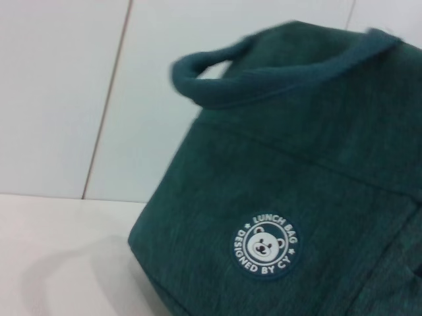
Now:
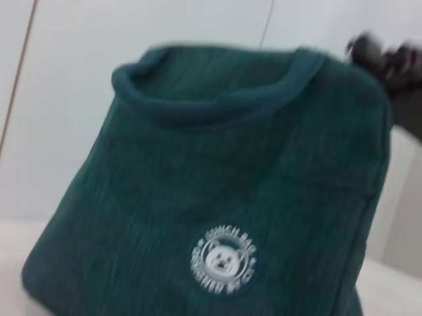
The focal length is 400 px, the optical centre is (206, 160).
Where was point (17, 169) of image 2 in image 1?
[114, 149]
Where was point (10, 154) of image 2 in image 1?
[108, 134]
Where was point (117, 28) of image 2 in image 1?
[208, 14]
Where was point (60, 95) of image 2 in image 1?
[154, 79]
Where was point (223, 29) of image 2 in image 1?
[311, 14]
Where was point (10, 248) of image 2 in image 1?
[107, 221]
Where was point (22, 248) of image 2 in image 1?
[118, 222]
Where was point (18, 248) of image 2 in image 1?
[114, 221]
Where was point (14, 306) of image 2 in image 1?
[118, 273]
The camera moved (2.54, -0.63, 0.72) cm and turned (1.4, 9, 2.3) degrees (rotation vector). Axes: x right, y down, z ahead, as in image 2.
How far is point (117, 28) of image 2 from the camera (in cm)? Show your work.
In image 1: (208, 14)
Lens distortion: small
With the camera's turn undone = (208, 14) rotated by (-1.4, -9, -2.3) degrees = (139, 25)
Parallax in x = 139 - 117 = 22 px
Pixels from centre = 139 - 206 = -67 px
Depth = (focal length * move right - pixels from centre * move ahead) / parallax = (400 * 2.54 - (-67) * 0.72) / 22 = (1016 - (-48.24)) / 22 = 1064.24 / 22 = 48.4 cm
